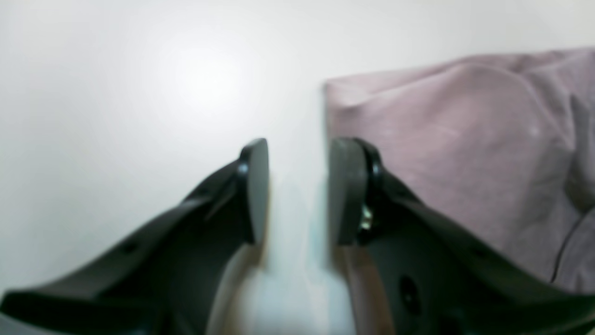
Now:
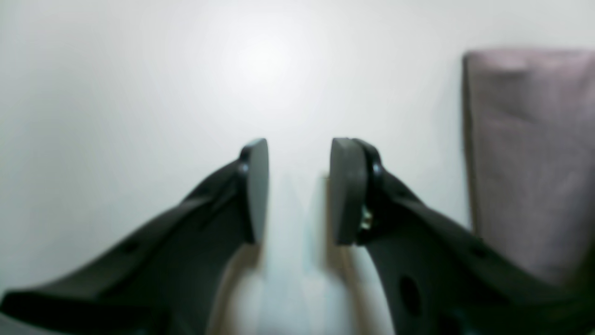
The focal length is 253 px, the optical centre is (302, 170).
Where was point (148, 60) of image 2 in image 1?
out of view
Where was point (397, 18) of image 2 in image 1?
[235, 51]
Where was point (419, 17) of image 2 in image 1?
[261, 48]
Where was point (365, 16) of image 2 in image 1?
[196, 51]
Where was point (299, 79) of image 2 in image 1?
[116, 132]
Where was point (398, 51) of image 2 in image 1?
[238, 88]
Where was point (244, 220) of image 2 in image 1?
on the gripper
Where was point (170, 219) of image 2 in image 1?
on the gripper
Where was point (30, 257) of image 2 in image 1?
out of view
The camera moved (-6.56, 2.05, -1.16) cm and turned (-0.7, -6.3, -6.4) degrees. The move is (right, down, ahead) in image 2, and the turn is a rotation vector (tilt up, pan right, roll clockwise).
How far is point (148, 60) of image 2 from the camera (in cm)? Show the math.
Match in image 1: out of view, so can't triangulate
Estimated depth: about 12.4 cm
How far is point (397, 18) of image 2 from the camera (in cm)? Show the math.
Match in image 1: (235, 51)
Lens distortion: small
Without the rotation = (235, 51) rotated by (0.7, 6.3, 6.4) degrees = (277, 44)
Shift in x = 277 - 397 = -120 px
Pixels from centre = 277 - 302 = -25 px
Depth = (focal length * move right - pixels from centre * move ahead) / shift = (253 * (-6.56) - (-25) * (-1.16)) / (-120) = (-1659.68 - 29) / (-120) = -1688.68 / (-120) = 14.1 cm
